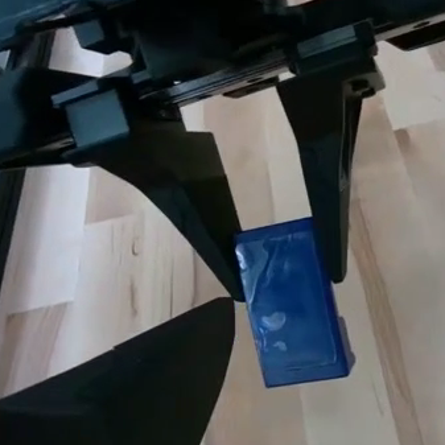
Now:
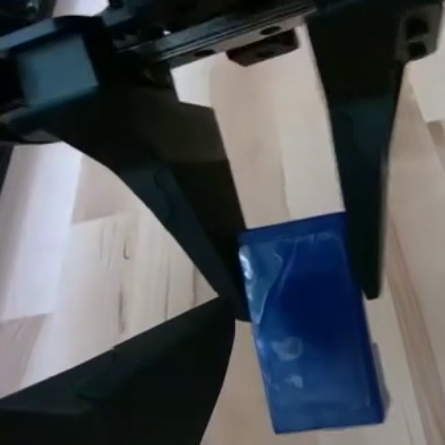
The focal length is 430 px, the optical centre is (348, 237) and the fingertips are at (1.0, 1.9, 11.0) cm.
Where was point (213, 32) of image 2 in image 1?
[212, 82]
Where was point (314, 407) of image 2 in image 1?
[295, 365]
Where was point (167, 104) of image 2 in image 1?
[178, 136]
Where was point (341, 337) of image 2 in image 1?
[314, 312]
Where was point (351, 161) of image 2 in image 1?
[316, 182]
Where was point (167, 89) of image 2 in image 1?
[177, 122]
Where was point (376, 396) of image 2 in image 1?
[343, 356]
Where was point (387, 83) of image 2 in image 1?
[340, 123]
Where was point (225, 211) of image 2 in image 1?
[224, 218]
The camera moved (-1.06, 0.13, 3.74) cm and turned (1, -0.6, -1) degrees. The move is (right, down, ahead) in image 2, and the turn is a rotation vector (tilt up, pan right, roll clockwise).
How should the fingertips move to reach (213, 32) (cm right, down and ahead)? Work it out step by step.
In image 1: (212, 82)
Lens distortion: small
Without the rotation = (212, 82) rotated by (-1, 0.6, 1) degrees = (220, 89)
Shift in y = 89 - 32 = 57 px
Pixels from centre = 89 - 237 = -148 px
Depth = (focal length * move down - pixels from centre * move ahead) / shift = (430 * 0.13 - (-148) * 3.74) / 57 = (55.9 - (-553.52)) / 57 = 609.42 / 57 = 10.7 cm
Right of the camera = (x - centre x) * depth / focal length = (213 - 348) * 10.7 / 430 = -3.4 cm
Down from the camera = (y - centre y) * depth / focal length = (32 - 237) * 10.7 / 430 = -5.1 cm
Offset = (right, down, depth) - fingertips = (-3.4, -5.1, 10.7) - (1.0, 1.9, 11.0) = (-4.4, -7.0, -0.3) cm
Is that point where the fingertips would close? no
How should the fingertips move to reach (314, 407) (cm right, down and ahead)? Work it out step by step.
In image 1: (295, 365)
Lens distortion: small
Without the rotation = (295, 365) rotated by (-1, 0.6, 1) degrees = (297, 372)
Shift in y = 372 - 407 = -35 px
Pixels from centre = 372 - 237 = 135 px
Depth = (focal length * move down - pixels from centre * move ahead) / shift = (430 * 0.13 - 135 * 3.74) / (-35) = (55.9 - 504.9) / (-35) = -449 / (-35) = 12.8 cm
Right of the camera = (x - centre x) * depth / focal length = (314 - 348) * 12.8 / 430 = -1.0 cm
Down from the camera = (y - centre y) * depth / focal length = (407 - 237) * 12.8 / 430 = 5.1 cm
Offset = (right, down, depth) - fingertips = (-1.0, 5.1, 12.8) - (1.0, 1.9, 11.0) = (-2.0, 3.2, 1.8) cm
Is that point where the fingertips would close? no
